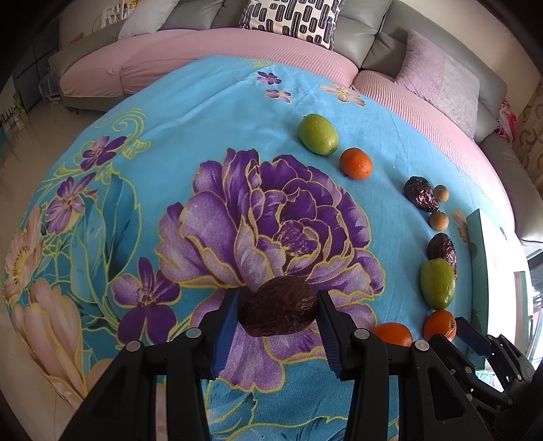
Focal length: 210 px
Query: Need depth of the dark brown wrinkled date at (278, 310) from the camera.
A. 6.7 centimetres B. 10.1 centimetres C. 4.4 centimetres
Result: B.
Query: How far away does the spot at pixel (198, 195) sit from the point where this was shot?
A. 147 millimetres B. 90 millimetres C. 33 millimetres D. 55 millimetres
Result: A.
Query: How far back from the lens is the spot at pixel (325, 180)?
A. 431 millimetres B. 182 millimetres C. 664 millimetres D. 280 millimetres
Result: B.
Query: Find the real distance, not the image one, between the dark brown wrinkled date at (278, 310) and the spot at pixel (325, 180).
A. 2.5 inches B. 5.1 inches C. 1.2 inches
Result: B.
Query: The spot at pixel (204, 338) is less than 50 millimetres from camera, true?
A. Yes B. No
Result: B.
